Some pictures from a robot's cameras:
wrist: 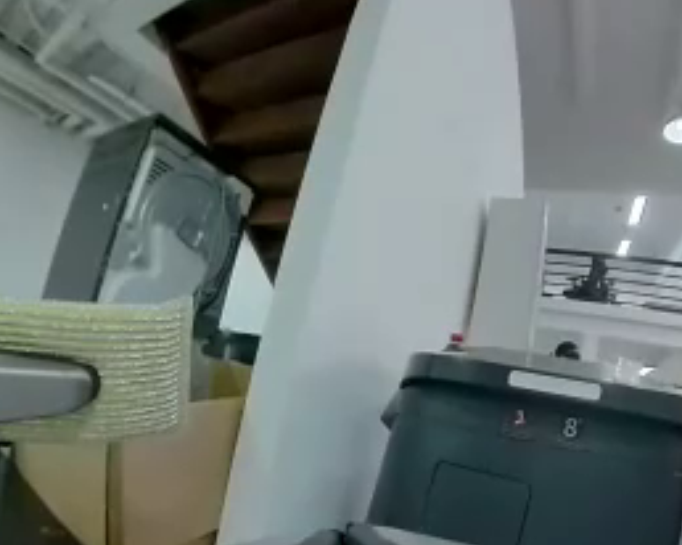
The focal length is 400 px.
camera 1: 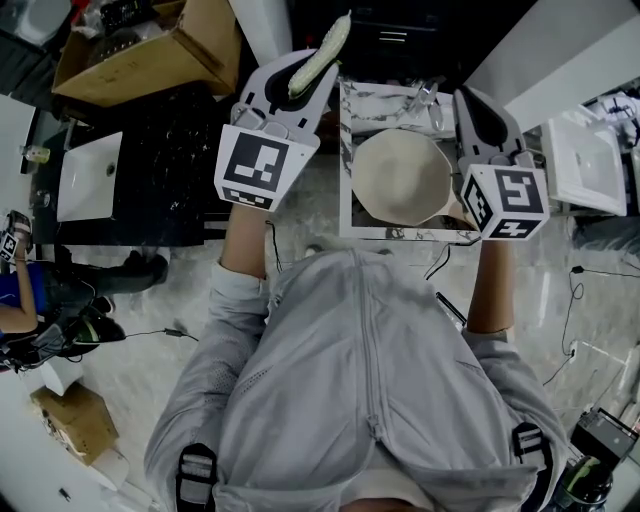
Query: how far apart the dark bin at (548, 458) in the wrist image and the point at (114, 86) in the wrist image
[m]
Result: 3.07
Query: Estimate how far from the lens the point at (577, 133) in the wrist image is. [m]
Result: 4.55
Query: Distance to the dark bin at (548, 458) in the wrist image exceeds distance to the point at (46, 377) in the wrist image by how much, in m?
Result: 0.37
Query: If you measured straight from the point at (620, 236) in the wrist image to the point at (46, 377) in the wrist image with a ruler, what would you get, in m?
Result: 6.22
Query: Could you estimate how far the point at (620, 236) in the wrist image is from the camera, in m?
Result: 4.91
